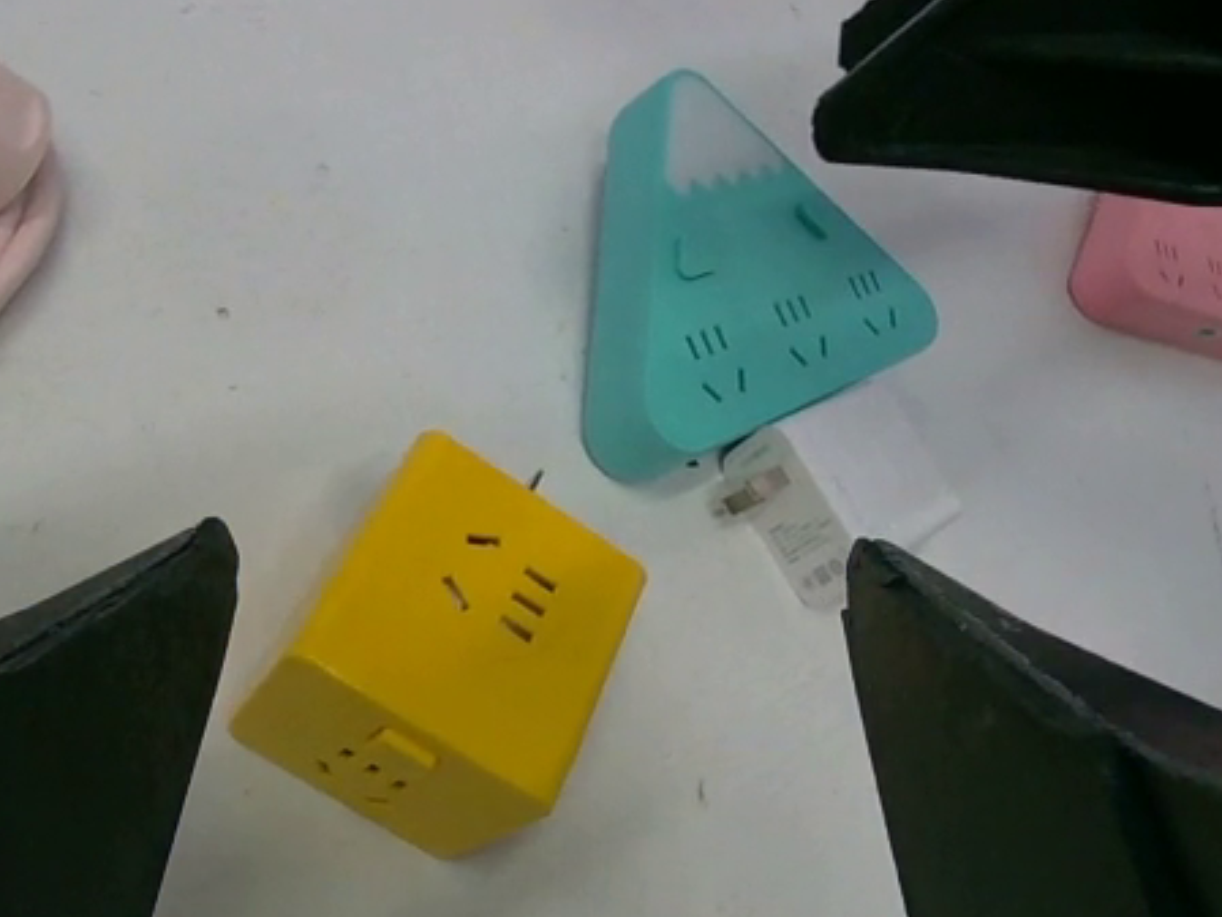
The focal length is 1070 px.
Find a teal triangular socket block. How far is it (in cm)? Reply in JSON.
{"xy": [749, 300], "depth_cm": 33.0}
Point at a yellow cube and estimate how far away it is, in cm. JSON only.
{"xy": [434, 689], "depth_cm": 19.6}
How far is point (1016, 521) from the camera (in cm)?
40.1
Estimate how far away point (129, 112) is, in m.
0.296
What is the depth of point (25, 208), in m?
0.254
